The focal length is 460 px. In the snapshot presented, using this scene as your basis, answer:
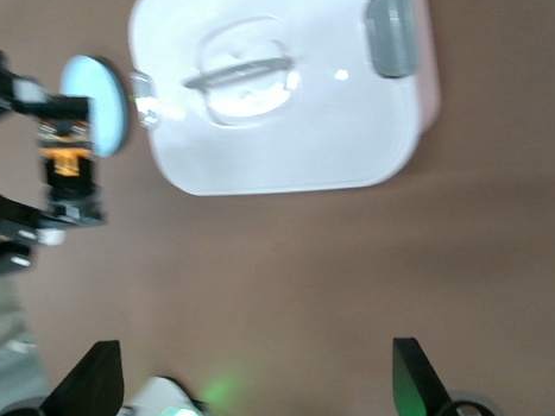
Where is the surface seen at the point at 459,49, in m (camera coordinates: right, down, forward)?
(0.188, -0.164, 0.459)

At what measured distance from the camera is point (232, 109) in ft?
1.536

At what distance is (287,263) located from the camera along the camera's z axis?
2.224ft

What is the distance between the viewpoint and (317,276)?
64.9cm

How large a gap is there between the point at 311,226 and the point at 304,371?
23.8cm

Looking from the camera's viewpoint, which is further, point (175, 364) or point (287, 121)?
point (175, 364)

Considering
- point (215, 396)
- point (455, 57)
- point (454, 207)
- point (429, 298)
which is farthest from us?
point (215, 396)

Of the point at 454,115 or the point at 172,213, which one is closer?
the point at 454,115

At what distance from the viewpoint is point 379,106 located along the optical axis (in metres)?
0.368

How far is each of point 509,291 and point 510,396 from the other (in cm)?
12.9

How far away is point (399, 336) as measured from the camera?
0.594m

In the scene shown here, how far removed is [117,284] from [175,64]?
24.85 inches

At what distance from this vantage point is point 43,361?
4.452 ft

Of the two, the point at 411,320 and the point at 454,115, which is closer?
the point at 454,115

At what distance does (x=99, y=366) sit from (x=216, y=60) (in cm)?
38.1

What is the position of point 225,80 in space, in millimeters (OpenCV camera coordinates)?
(-53, -130, 462)

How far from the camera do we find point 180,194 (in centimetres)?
78.8

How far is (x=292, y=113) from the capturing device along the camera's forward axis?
1.390ft

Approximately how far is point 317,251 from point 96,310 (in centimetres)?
67.1

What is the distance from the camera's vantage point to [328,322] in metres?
0.659

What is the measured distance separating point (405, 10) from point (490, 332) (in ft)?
1.220

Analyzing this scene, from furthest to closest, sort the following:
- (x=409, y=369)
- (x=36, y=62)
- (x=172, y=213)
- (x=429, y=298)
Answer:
(x=36, y=62) > (x=172, y=213) > (x=429, y=298) > (x=409, y=369)

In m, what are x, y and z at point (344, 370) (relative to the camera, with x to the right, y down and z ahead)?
(0.095, 0.230, 0.665)
